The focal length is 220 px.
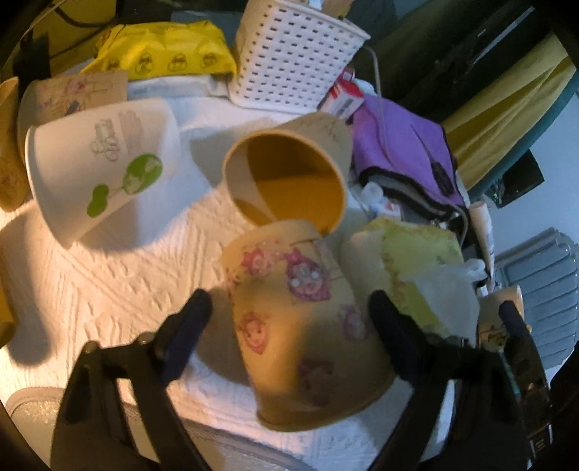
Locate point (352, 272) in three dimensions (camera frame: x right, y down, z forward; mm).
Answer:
(42, 25, 139)

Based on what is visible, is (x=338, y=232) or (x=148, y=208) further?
(x=338, y=232)

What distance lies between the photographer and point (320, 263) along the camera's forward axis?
0.09 metres

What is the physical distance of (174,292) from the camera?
0.11 metres

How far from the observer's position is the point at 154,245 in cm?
11.7

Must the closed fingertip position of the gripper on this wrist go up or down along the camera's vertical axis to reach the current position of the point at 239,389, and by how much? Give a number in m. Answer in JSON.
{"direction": "down", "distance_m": 0.056}

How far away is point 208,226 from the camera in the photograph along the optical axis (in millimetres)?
137

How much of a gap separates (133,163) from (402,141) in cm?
27.6

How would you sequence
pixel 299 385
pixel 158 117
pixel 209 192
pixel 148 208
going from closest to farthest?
1. pixel 299 385
2. pixel 158 117
3. pixel 148 208
4. pixel 209 192

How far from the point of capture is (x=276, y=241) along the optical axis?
92 mm

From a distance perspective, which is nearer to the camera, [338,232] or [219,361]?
[219,361]

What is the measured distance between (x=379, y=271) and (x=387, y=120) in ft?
0.69

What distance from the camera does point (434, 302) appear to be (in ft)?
0.37

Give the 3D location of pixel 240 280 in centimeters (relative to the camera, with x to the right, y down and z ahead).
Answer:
(-2.0, 1.9, 9.1)

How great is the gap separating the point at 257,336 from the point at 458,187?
0.36 m

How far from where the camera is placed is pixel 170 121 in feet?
0.31

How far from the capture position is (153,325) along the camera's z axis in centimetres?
10.0

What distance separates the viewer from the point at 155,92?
0.14m

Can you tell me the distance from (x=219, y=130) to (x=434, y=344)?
20.3 centimetres

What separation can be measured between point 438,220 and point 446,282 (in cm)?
16.5

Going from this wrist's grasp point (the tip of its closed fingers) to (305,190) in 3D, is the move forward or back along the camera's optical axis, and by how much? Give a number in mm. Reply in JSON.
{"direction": "forward", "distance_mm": 26}

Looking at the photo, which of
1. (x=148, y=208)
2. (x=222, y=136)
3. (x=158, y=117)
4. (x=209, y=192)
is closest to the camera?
(x=158, y=117)

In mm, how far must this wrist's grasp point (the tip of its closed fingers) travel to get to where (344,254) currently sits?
52

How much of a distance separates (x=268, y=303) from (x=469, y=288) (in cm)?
15.1

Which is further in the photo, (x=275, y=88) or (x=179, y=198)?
(x=275, y=88)

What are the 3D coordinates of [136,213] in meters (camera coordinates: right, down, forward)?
(-0.097, -0.013, 0.117)

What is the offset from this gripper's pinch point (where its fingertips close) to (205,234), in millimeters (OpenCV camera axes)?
(-52, -35, 3)
